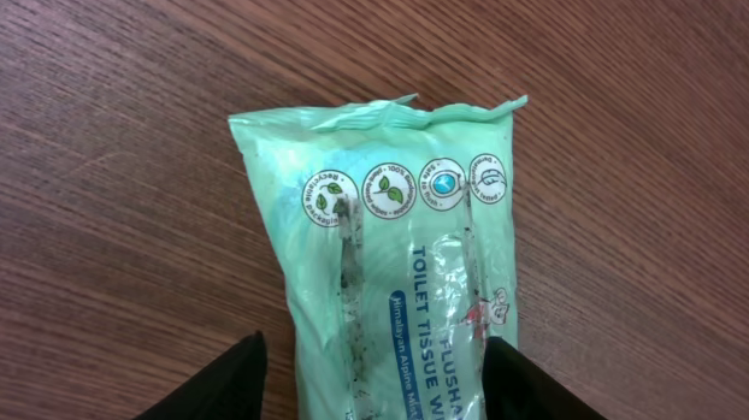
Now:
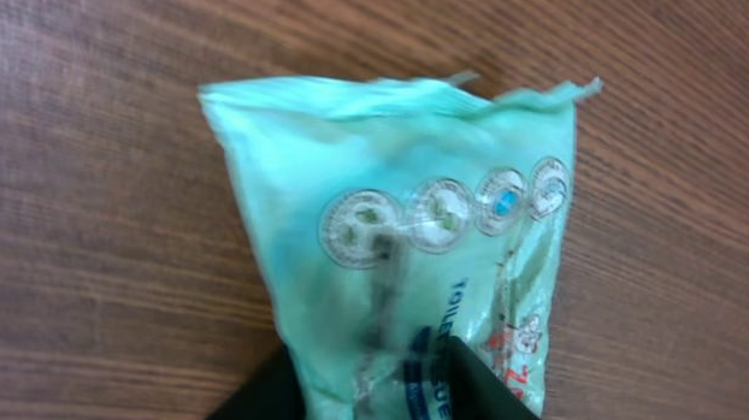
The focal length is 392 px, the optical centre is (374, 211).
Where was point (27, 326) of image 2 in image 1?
[227, 318]
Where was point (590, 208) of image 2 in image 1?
[613, 291]
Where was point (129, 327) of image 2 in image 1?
[286, 330]
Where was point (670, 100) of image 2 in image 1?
[677, 216]
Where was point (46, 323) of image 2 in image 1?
[238, 318]
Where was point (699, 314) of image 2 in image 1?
[701, 396]
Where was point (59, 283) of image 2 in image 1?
[253, 291]
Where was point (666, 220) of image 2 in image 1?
[673, 309]
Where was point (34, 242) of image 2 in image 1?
[247, 261]
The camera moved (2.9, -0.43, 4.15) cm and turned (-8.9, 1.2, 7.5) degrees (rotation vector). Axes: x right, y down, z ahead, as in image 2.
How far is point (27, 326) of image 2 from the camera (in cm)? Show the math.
In image 1: (227, 318)
Lens distortion: small
With the camera's turn undone = (227, 318) rotated by (8.9, -1.2, -7.5) degrees = (234, 274)
Shift in x = 234 - 27 = 207 px
Pixels from centre = 234 - 374 = -140 px
Depth = (focal length · move right - pixels from centre · move ahead) / shift = (392 · 2.9 - (-140) · 4.15) / 207 = (1136.8 - (-581)) / 207 = 1717.8 / 207 = 8.3 cm
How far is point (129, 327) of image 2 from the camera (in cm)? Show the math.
In image 1: (286, 330)
Lens distortion: small
With the camera's turn undone = (286, 330) rotated by (8.9, -1.2, -7.5) degrees = (293, 277)
Shift in x = 293 - 129 = 164 px
Pixels from centre = 293 - 374 = -81 px
Depth = (focal length · move right - pixels from centre · move ahead) / shift = (392 · 2.9 - (-81) · 4.15) / 164 = (1136.8 - (-336.15)) / 164 = 1472.95 / 164 = 9.0 cm
